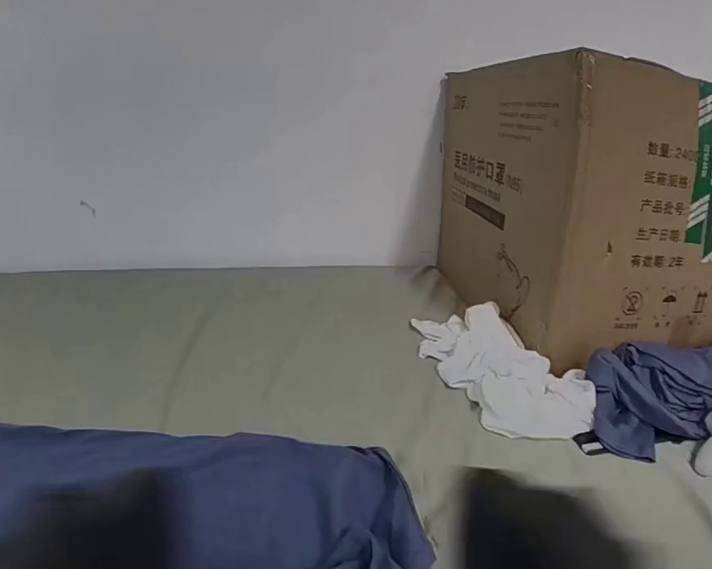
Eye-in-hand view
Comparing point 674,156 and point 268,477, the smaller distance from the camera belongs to point 268,477.
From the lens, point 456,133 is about 106 centimeters away.
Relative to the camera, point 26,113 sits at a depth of 98 centimeters.
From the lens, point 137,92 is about 102 centimeters away.
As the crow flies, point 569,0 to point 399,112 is 59 centimeters.
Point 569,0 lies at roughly 106 centimeters from the camera.
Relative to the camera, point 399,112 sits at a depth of 112 centimeters.
